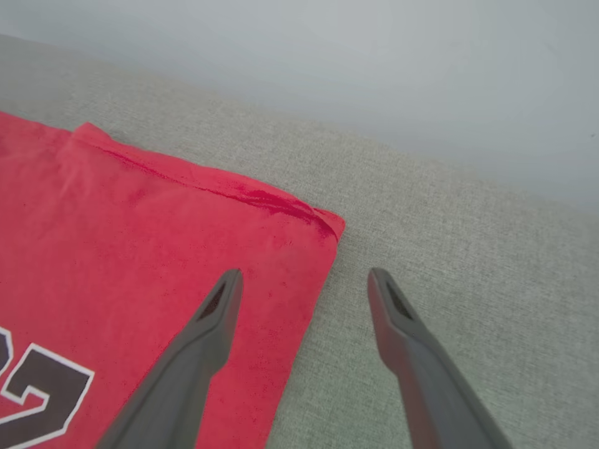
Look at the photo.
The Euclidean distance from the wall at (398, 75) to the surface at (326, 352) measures 272 millimeters.
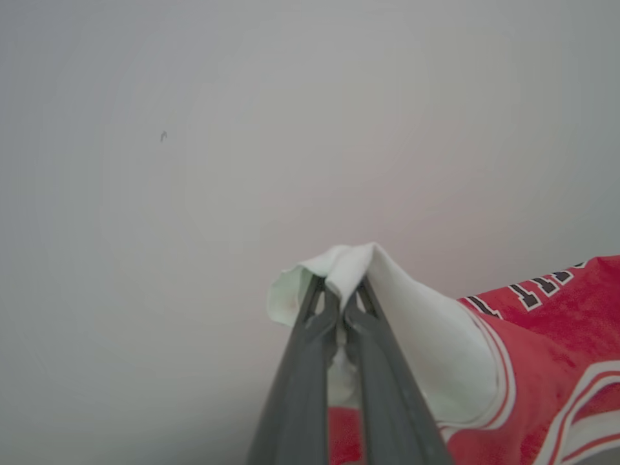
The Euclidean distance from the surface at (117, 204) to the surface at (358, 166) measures 216 millimeters.
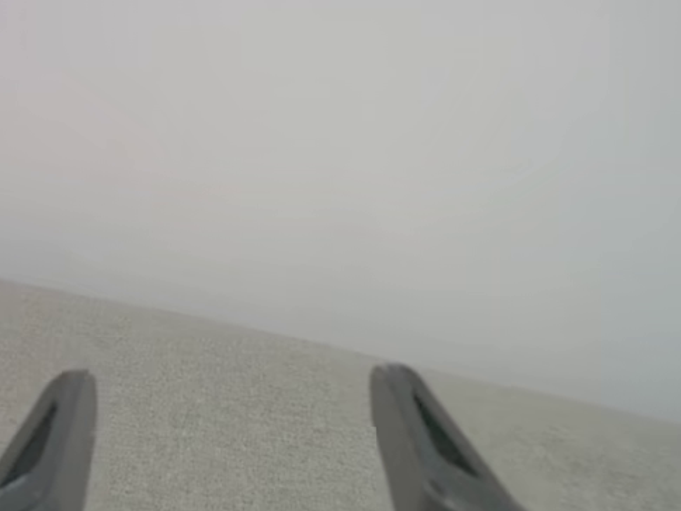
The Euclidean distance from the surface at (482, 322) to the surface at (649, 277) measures 156 millimeters.
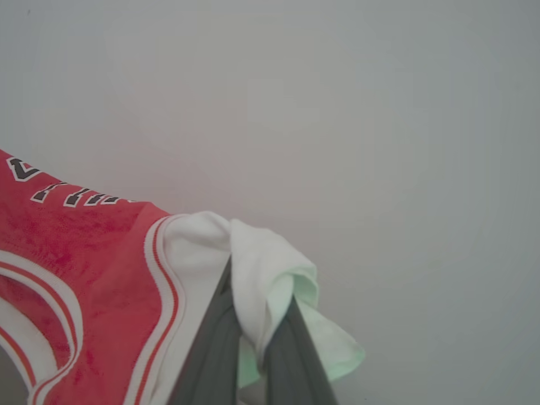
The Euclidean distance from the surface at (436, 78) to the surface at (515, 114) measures 77 millimeters.
